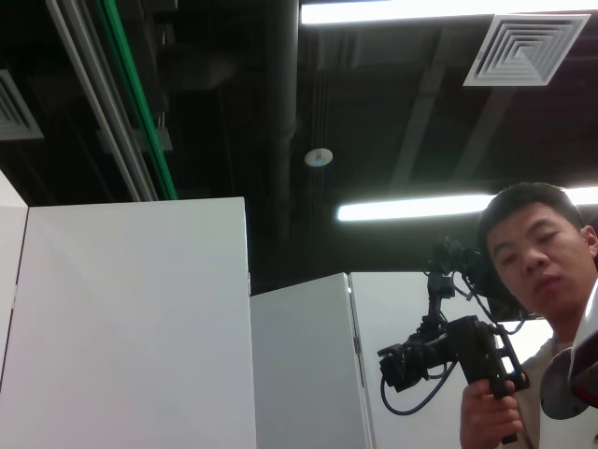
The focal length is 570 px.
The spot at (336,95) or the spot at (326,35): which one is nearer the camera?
the spot at (326,35)
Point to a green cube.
not in the image
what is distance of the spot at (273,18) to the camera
approx. 8.4 feet
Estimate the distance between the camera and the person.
approx. 3.1 feet
